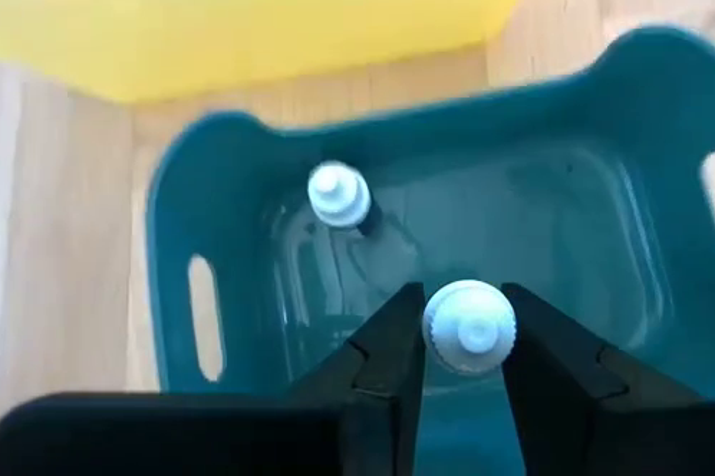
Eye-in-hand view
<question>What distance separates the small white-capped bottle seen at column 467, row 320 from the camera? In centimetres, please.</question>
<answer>Measured from the camera, the small white-capped bottle seen at column 467, row 320 is 8.1cm away.</answer>
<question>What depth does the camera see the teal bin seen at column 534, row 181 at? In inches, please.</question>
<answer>The z-distance from the camera to the teal bin seen at column 534, row 181 is 6.7in.</answer>
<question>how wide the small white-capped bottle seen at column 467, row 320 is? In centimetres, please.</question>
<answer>From the image, the width of the small white-capped bottle seen at column 467, row 320 is estimated at 1.6cm.</answer>
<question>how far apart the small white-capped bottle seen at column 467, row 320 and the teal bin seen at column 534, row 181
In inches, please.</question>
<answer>Straight-line distance, the small white-capped bottle seen at column 467, row 320 to the teal bin seen at column 534, row 181: 4.0in.</answer>
